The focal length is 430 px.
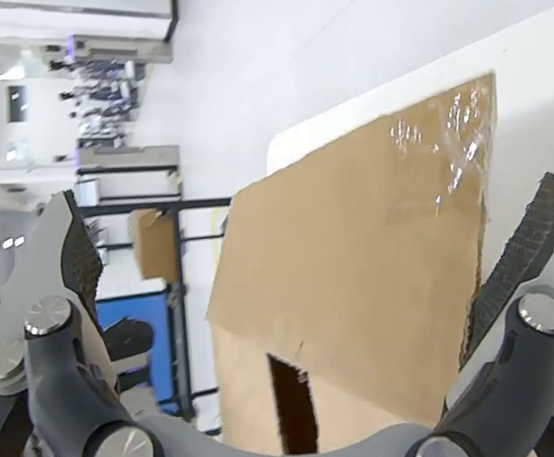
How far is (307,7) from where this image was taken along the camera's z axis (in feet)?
5.898

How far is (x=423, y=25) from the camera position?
116.7 cm

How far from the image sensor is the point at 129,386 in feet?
1.513

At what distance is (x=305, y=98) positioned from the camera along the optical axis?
1933mm
